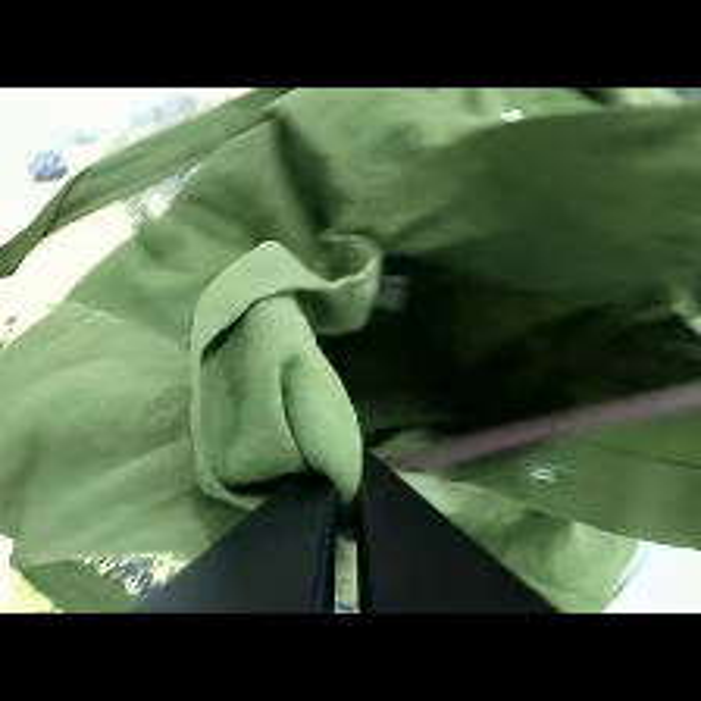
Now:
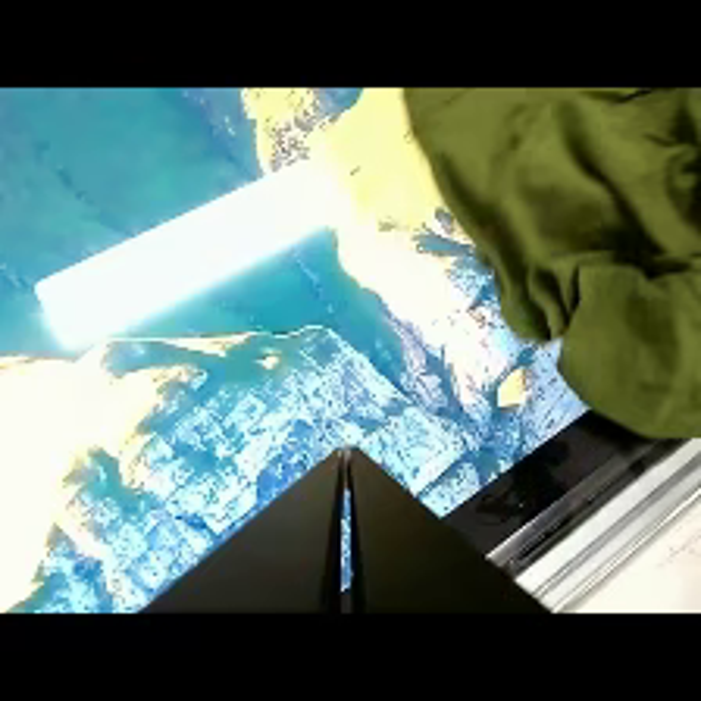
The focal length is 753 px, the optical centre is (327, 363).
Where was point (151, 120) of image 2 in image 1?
out of view
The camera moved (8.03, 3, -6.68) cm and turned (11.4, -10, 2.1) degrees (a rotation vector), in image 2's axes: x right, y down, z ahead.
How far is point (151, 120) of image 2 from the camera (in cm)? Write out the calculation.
Match in image 1: out of view, so can't triangulate
Depth by eye ≈ 49.4 cm
